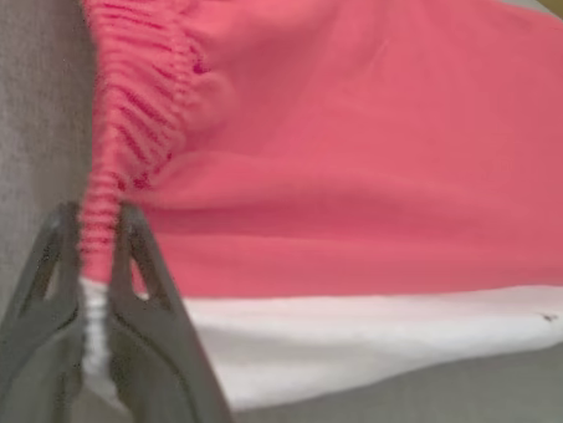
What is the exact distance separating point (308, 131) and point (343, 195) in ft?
0.077

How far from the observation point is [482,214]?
226mm

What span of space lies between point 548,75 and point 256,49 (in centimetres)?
21.4

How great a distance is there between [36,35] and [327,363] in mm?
104

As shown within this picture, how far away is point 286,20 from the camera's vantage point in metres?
0.181

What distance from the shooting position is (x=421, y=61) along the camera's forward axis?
26.2 centimetres

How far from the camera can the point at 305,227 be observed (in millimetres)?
172

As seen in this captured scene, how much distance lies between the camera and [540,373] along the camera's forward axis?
24.4 centimetres

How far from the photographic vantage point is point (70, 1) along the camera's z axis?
15.3 centimetres

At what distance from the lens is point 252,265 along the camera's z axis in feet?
0.492

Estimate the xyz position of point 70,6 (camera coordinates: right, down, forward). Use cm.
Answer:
(-5.5, -5.5, 15.2)

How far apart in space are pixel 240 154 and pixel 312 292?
0.129 ft

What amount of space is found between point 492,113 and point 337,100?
0.095 metres

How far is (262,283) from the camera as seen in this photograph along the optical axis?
0.493ft

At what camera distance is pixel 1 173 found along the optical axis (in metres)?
0.121

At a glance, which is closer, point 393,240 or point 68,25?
point 68,25

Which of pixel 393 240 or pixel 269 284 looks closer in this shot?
pixel 269 284

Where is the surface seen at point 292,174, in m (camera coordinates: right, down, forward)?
(0.002, -0.010, 0.167)

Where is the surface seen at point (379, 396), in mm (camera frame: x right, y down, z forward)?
(25, 49, 181)
